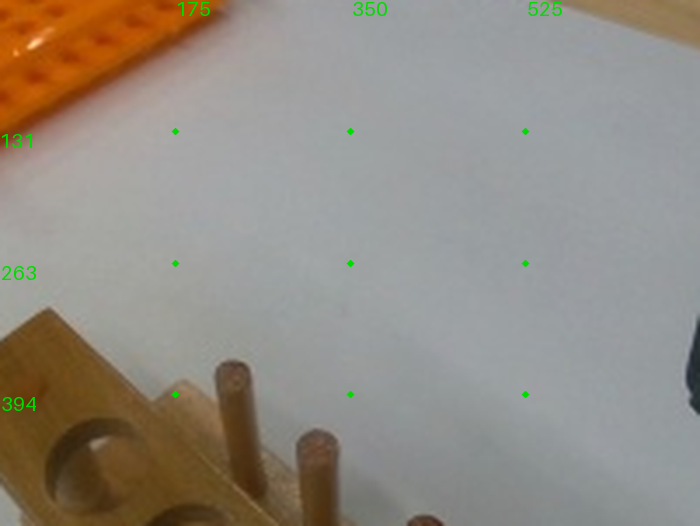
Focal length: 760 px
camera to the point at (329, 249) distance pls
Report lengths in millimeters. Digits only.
315

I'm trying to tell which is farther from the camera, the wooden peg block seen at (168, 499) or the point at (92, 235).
point at (92, 235)

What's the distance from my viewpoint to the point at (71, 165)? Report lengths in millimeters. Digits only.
352

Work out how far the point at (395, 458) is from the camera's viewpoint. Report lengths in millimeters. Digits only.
255

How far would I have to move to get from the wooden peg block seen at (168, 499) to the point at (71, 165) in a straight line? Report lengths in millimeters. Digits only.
240

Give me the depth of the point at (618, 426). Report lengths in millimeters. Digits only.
264

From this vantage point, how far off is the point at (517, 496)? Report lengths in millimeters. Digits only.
248

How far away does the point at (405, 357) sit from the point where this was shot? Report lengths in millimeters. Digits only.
281

